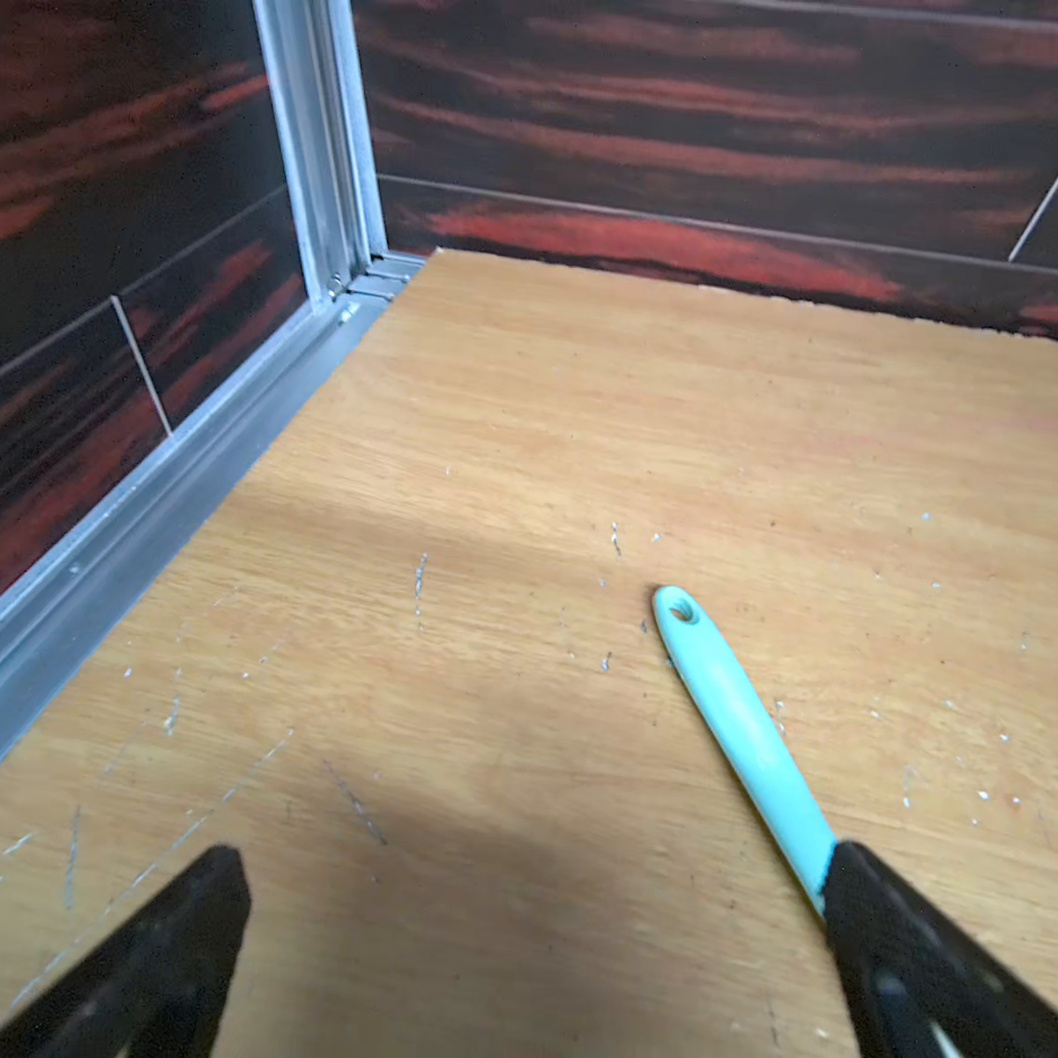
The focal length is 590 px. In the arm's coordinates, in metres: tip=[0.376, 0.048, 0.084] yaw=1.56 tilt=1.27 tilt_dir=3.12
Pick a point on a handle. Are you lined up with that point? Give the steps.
Handle: pixel (710, 670)
Where the gripper would land if lowered straight down: (506, 990)
Offset right in the picture ≈ 0.067 m
Offset up in the picture ≈ 0.084 m
Picture right, in the arm's axes = (cos(yaw), sin(yaw)) = (cos(1.56), sin(1.56)) = (0.011, 1.000)
Picture up, in the arm's axes = (-sin(yaw), cos(yaw)) = (-1.000, 0.011)
Move = offset right * picture right + offset up * picture up = 0.067 * (0.011, 1.000) + 0.084 * (-1.000, 0.011) = (-0.083, 0.068) m
Target = tip + move = (0.376, 0.048) + (-0.083, 0.068) = (0.293, 0.116) m
Length of the move = sqrt((-0.083)^2 + 0.068^2) = 0.107 m
Lined up (within 0.02 m)? 0.107 >= 0.02, so no
